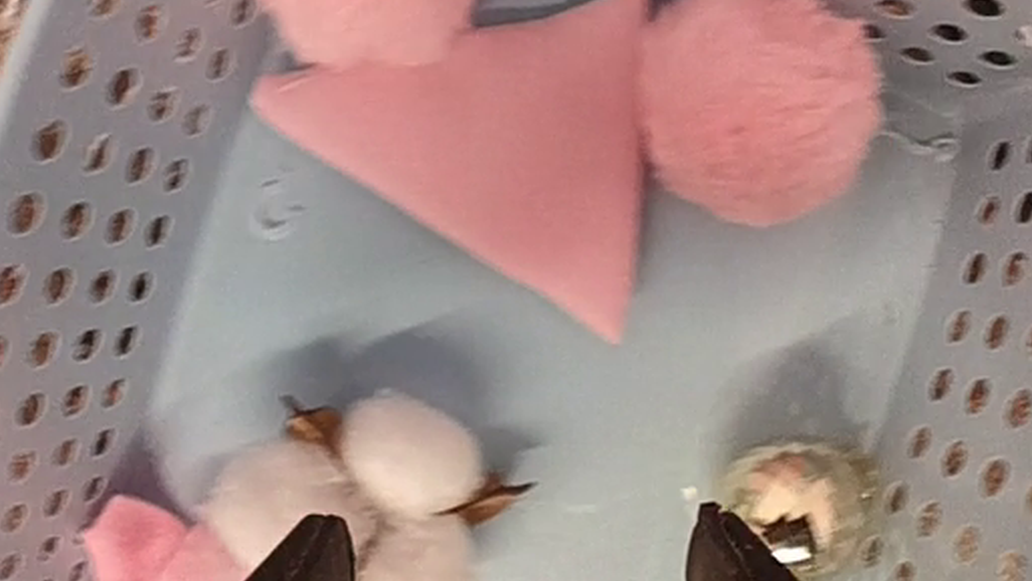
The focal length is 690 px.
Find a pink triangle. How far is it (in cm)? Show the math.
Pixel: (501, 143)
Opposite edges: (317, 155), (641, 163)
Size in pixels = √((641 - 317)² + (163 - 155)²) = 324 px
True size ≈ 7.9 cm
Distance from the camera = focal length · true size / size in pixels = 690 · 7.9 / 324 = 16.8 cm
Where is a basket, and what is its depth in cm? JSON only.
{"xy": [161, 270], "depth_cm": 15.8}
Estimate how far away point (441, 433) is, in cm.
14.8
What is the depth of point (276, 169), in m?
0.17
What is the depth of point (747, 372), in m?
0.16
